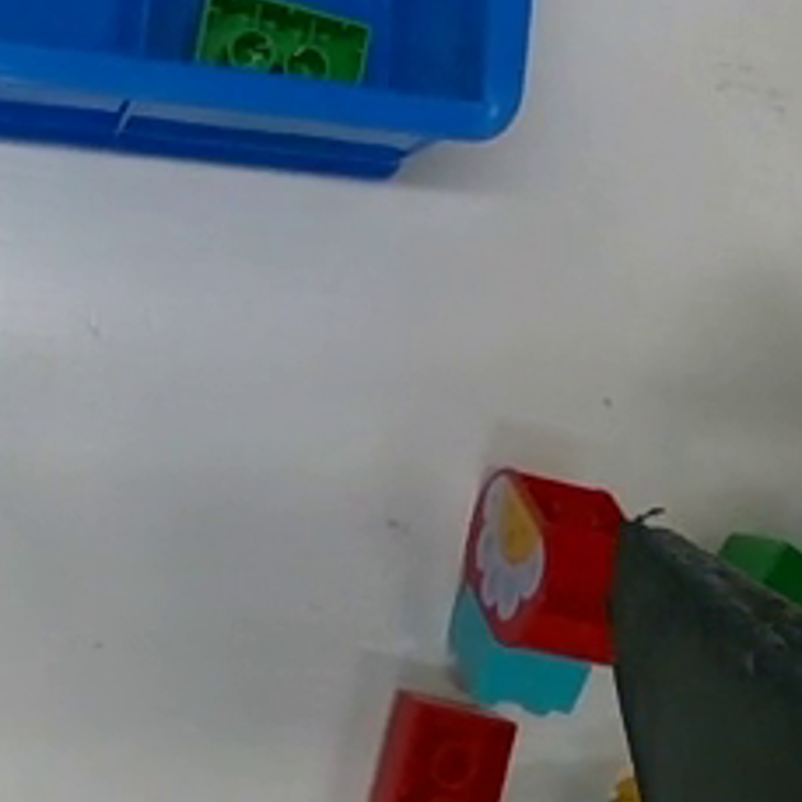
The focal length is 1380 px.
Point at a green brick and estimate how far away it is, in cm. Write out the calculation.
Pixel: (257, 33)
Opposite edges: (200, 20), (365, 53)
Size in pixels = √((365 - 200)² + (53 - 20)²) = 168 px
Actual size ≈ 4.7 cm
Distance = focal length × actual size / size in pixels = 1380 × 4.7 / 168 = 38.6 cm
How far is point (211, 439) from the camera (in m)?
0.401
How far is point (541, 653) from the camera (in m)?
0.375
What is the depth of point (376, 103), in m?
0.327
